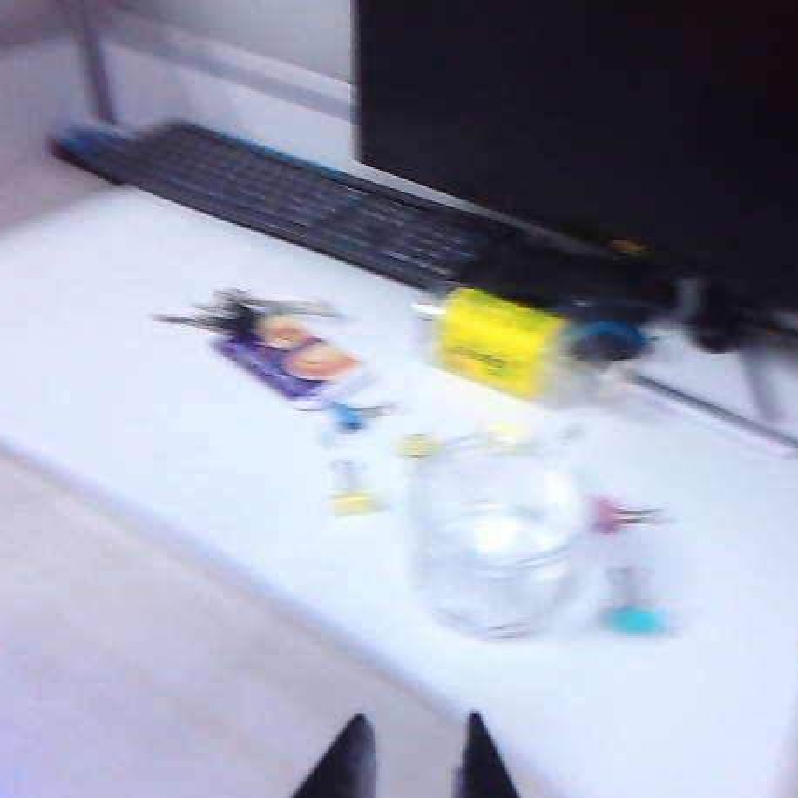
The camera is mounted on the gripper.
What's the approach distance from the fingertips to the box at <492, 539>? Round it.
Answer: 0.31 m.
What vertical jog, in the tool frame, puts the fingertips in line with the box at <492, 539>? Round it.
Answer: 0.24 m down.
